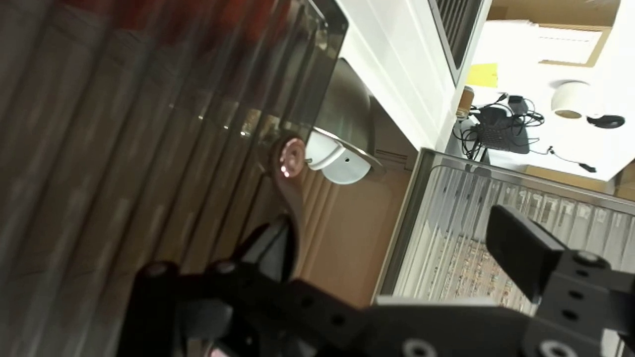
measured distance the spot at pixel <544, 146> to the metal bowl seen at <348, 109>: 217.5 cm
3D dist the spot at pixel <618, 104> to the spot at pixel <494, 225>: 144.3 cm
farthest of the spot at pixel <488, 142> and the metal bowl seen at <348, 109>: the spot at pixel <488, 142>
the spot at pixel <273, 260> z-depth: 11.8 cm
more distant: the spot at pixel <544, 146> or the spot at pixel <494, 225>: the spot at pixel <544, 146>
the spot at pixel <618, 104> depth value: 122.2 cm
